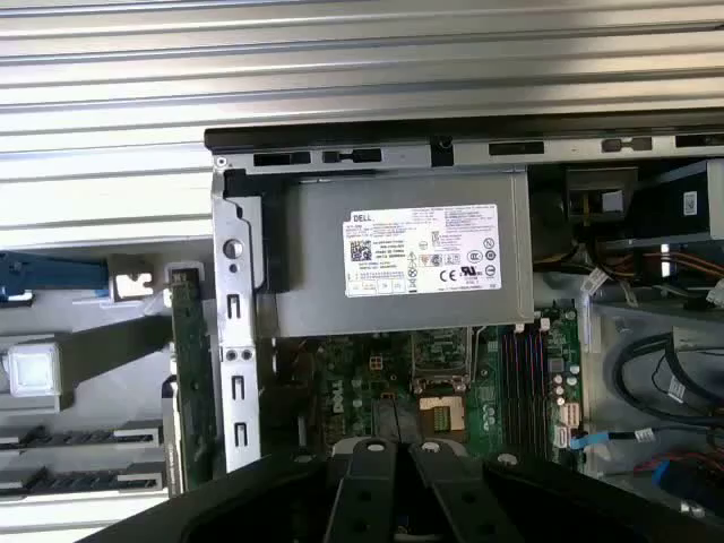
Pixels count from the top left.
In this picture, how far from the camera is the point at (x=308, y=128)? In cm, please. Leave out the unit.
21
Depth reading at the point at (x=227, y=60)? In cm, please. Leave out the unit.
37
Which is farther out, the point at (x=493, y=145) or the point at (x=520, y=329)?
point at (x=520, y=329)
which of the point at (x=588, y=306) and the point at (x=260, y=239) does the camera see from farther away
point at (x=588, y=306)
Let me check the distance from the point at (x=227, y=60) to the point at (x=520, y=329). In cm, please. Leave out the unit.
33
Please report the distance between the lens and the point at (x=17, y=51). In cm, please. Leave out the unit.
37
